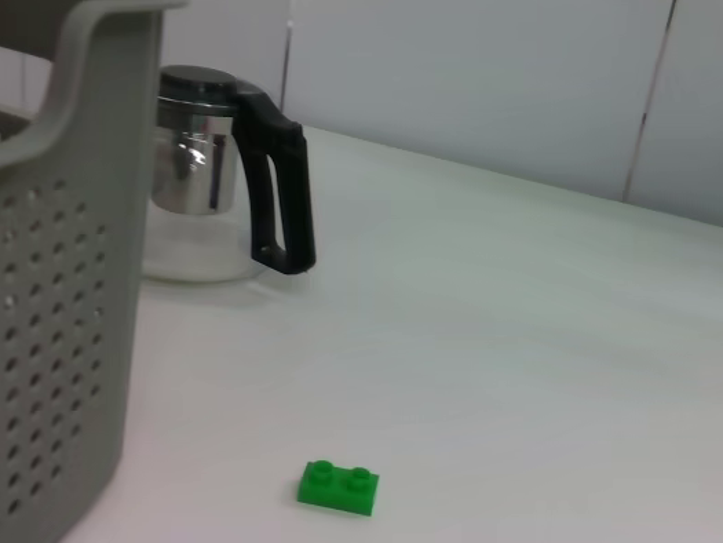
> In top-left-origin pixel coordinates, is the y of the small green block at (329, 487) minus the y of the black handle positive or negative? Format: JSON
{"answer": "positive"}
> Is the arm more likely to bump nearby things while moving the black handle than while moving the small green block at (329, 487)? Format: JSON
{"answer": "yes"}
